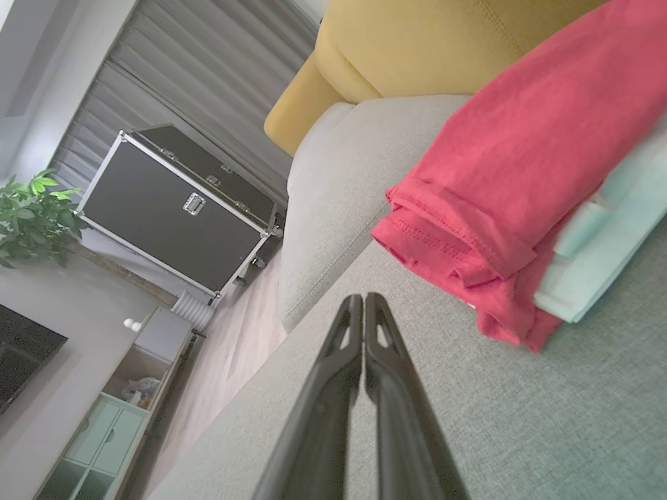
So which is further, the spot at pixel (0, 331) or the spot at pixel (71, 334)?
Of the spot at pixel (0, 331) and the spot at pixel (71, 334), the more distant from the viewpoint is the spot at pixel (71, 334).
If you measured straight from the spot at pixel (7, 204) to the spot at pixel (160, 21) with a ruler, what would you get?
The spot at pixel (7, 204) and the spot at pixel (160, 21) sit about 1.94 meters from each other.
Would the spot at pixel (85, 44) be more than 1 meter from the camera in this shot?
yes
